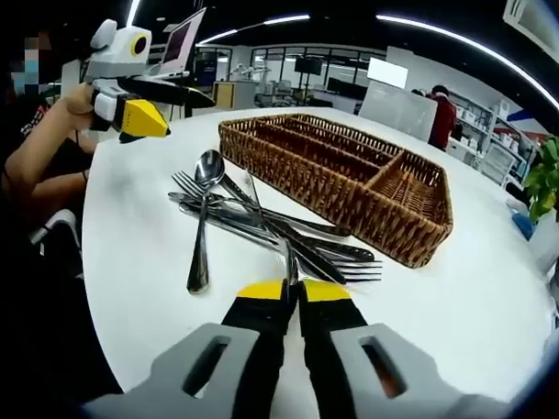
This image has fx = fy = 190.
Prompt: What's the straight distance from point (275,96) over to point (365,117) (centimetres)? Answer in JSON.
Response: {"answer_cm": 439.5}

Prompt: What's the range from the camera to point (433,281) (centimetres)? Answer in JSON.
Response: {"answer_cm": 14.0}

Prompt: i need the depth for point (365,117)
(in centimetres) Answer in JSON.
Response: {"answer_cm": 99.4}

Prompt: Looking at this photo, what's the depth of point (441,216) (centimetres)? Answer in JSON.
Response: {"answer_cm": 17.3}

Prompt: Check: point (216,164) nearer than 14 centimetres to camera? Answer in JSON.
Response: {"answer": false}

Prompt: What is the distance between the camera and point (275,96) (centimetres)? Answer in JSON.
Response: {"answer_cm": 457.6}

